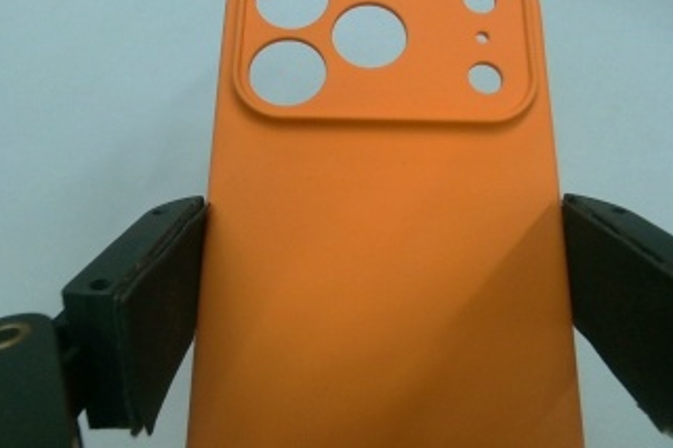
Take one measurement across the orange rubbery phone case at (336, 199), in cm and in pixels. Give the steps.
Real size: about 6.7 cm
Opposite edges: (211, 199), (558, 199)
Size in the image = 558 - 211 = 347 px
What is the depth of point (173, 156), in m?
0.204
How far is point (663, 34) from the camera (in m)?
0.242
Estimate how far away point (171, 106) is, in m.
0.218
